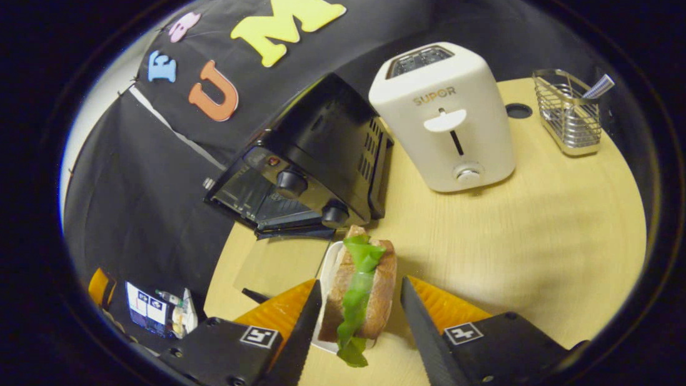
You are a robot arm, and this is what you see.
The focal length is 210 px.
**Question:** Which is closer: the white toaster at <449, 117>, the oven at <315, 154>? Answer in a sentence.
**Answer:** Looking at the white toaster at <449, 117> and the oven at <315, 154>, what sits nearer the lens is the white toaster.

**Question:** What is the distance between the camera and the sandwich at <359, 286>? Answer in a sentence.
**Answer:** In this image, the depth of the sandwich at <359, 286> is roughly 12.1 centimetres.

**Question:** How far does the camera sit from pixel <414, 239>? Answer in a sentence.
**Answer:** The distance from the camera to pixel <414, 239> is 24.7 centimetres.

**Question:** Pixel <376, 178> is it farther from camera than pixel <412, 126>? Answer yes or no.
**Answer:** Yes

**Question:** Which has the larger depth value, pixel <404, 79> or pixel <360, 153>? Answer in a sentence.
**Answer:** Comparing pixel <404, 79> with pixel <360, 153>, the object at greater depth is pixel <360, 153>.

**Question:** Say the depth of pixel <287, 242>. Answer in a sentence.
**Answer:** Pixel <287, 242> has a depth from the camera of 40.9 centimetres.

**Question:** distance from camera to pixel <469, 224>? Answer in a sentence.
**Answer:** The range from the camera to pixel <469, 224> is 20.6 centimetres.

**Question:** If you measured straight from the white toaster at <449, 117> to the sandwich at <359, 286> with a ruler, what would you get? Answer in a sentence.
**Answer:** The actual distance between the white toaster at <449, 117> and the sandwich at <359, 286> is close to 17.2 centimetres.

